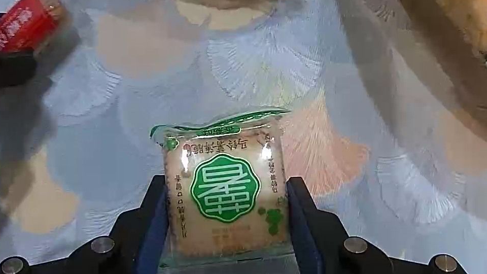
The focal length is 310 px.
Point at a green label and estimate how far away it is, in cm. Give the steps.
Position in the image: (224, 189)
Edges: (196, 203), (254, 172)
Span in pixels = √((254 - 196)² + (203 - 172)²) = 66 px
Actual span ≈ 2.3 cm
Depth = focal length · actual span / span in pixels = 310 · 2.3 / 66 = 10.8 cm
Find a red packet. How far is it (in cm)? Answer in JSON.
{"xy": [35, 16], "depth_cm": 13.5}
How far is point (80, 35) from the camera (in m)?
0.159
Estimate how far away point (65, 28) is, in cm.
16.1
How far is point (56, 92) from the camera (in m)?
0.151
